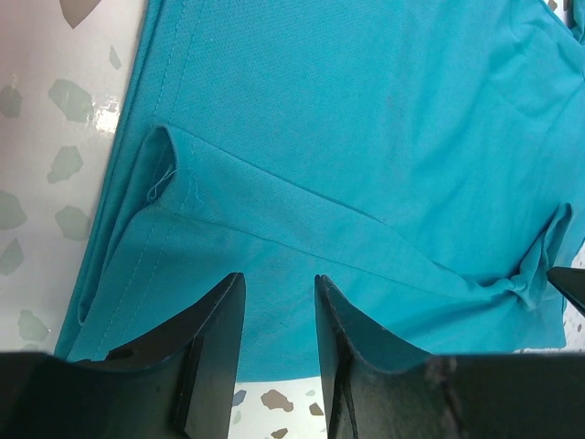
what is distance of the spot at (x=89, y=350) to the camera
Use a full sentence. The spot at (x=89, y=350) is at a depth of 15.6 cm.
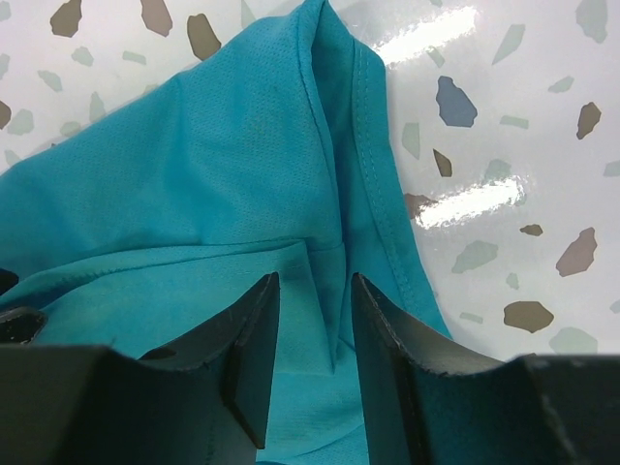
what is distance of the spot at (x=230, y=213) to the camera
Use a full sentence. The spot at (x=230, y=213) is at a depth of 15.5 cm.
